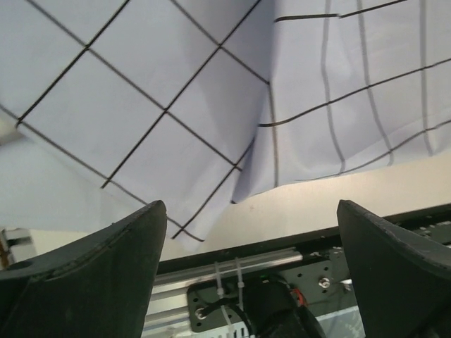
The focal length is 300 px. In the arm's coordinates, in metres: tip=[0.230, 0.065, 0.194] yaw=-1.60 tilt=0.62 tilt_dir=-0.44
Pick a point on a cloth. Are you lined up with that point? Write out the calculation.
Cloth: pixel (208, 101)
Where the gripper would land if it went straight down: (207, 137)
Offset right in the picture ≈ 0.005 m
Offset up in the picture ≈ 0.033 m
Picture right, in the arm's axes = (cos(yaw), sin(yaw)) = (cos(-1.60), sin(-1.60)) = (-0.029, -1.000)
Picture up, in the arm's axes = (-sin(yaw), cos(yaw)) = (1.000, -0.029)
Move = offset right × picture right + offset up × picture up = 0.005 × (-0.029, -1.000) + 0.033 × (1.000, -0.029) = (0.033, -0.006) m
Goal = tip + move = (0.230, 0.065) + (0.033, -0.006) = (0.263, 0.059) m
Length of the move = √(0.033² + (-0.006)²) = 0.034 m
Lined up (within 0.02 m)? 0.034 ≥ 0.02, so no
